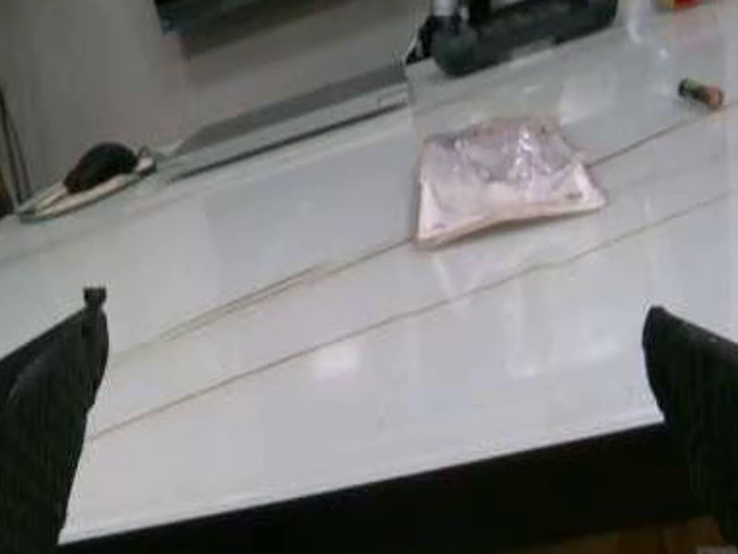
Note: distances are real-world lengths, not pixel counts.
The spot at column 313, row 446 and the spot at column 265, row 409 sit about 0.039 m from each other.
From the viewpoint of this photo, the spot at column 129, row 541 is 0.243 m away.
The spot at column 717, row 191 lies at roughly 0.342 m from the camera.
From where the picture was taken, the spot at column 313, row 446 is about 0.252 m away.
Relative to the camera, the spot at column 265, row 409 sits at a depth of 0.282 m.
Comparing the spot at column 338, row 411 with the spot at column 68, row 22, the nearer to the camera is the spot at column 338, row 411.
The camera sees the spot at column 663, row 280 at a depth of 0.286 m.
